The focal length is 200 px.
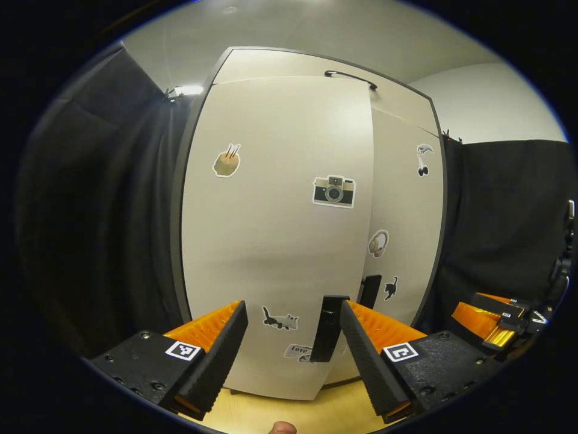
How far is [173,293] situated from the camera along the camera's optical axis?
557 millimetres

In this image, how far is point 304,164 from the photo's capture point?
182mm

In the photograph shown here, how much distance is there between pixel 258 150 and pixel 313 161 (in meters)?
0.058

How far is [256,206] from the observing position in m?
0.188

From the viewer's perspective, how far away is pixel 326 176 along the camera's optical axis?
18.0cm

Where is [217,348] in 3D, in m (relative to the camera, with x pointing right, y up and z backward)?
(-0.038, -0.076, -0.072)

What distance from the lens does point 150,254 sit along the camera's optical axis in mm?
536

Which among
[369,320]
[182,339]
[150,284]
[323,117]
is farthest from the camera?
[150,284]

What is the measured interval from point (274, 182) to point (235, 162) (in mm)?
50

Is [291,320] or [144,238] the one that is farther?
[144,238]

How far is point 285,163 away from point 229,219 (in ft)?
0.279

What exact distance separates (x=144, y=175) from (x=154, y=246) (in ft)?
0.928

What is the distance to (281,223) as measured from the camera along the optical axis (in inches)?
7.35

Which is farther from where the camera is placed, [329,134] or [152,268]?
[152,268]

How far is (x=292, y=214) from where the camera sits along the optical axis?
0.608 ft

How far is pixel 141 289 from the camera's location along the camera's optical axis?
0.470m

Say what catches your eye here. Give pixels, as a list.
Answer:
- shoe cabinet (271, 60)

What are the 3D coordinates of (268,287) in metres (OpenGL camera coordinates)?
(-0.022, -0.085, -0.190)
